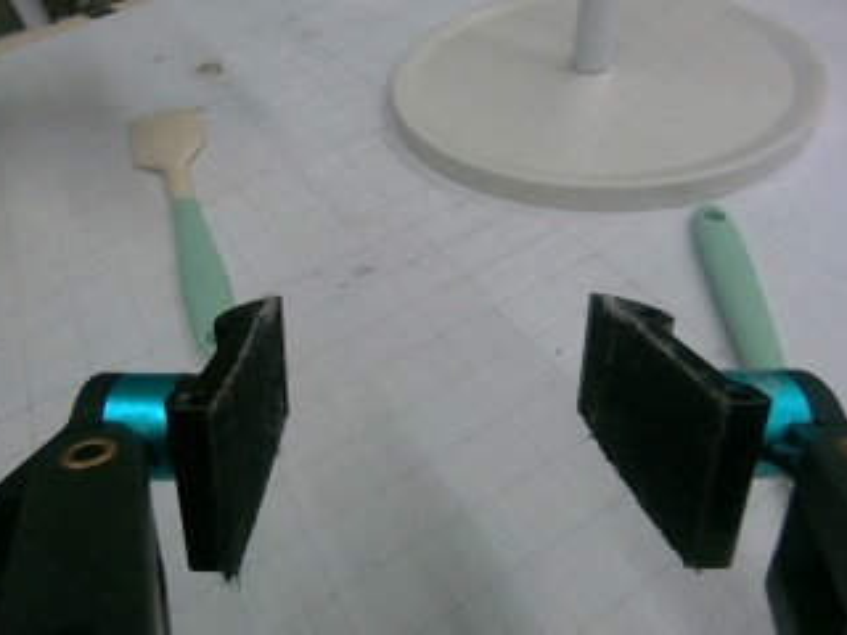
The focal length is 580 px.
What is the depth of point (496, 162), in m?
0.251
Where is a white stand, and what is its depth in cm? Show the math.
Location: (639, 112)
Endpoints: (393, 104), (821, 104)
Size in pixels = 821 - 393 = 428 px
True size ≈ 19.1 cm
Depth = focal length * true size / size in pixels = 580 * 19.1 / 428 = 25.9 cm
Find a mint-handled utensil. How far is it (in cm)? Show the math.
Location: (729, 265)
Endpoints: (714, 297), (759, 280)
Size in pixels = sqrt((759 - 714)^2 + (297 - 280)^2) = 48 px
True size ≈ 1.6 cm
Depth = focal length * true size / size in pixels = 580 * 1.6 / 48 = 19.3 cm
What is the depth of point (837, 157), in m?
0.238
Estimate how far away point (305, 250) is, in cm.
24.7
